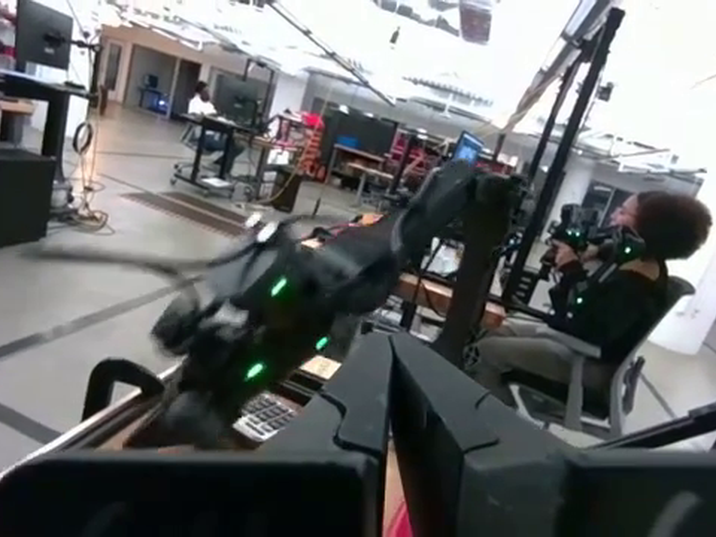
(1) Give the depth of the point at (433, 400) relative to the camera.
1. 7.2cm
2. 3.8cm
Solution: 1
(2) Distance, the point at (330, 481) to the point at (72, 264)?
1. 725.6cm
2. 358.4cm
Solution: 2
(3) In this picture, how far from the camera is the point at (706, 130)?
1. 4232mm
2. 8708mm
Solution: 1
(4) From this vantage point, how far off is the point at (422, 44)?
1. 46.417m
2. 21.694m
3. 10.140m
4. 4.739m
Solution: 4
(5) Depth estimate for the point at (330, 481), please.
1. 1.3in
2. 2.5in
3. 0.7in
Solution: 1
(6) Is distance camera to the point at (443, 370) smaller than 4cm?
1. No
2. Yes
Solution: 1
